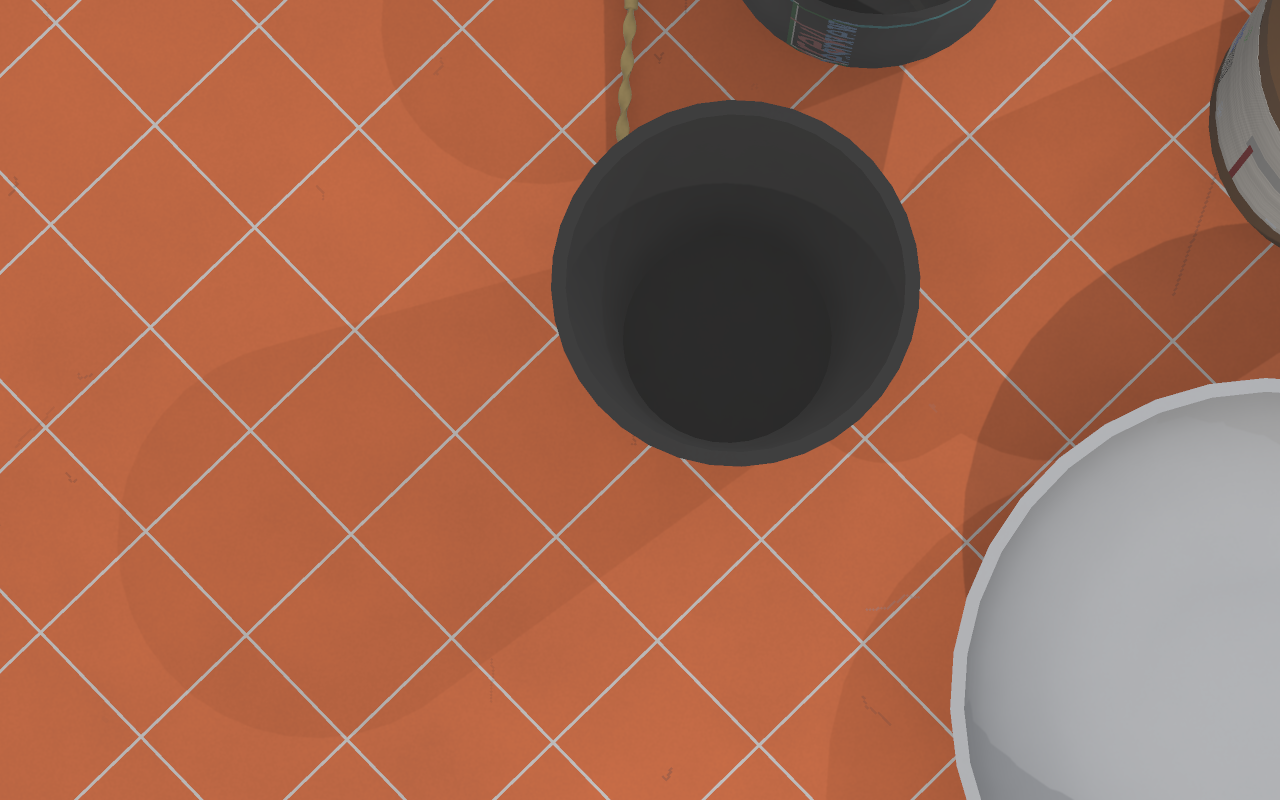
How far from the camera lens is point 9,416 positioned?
1.177 m

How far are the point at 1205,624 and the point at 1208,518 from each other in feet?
0.077

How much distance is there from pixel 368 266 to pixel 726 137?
120mm

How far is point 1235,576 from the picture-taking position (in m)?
1.169

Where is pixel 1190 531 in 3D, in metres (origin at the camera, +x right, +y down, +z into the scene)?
(0.122, 0.029, 1.168)

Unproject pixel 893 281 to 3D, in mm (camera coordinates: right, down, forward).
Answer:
(52, -24, 1086)

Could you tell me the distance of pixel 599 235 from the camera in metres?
1.103

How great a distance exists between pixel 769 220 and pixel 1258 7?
0.119m

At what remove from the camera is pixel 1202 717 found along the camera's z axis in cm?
116.6

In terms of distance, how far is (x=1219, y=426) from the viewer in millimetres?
1154

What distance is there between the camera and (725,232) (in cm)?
117.4

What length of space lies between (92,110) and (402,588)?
0.128 meters

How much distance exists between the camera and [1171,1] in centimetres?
118.6

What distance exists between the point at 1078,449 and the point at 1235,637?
6.3 cm

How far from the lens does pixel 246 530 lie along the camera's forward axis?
1.174m

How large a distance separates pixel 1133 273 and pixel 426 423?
162mm

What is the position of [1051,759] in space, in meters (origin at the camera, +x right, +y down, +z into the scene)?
(0.091, 0.079, 1.160)

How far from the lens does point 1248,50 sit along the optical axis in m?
1.107
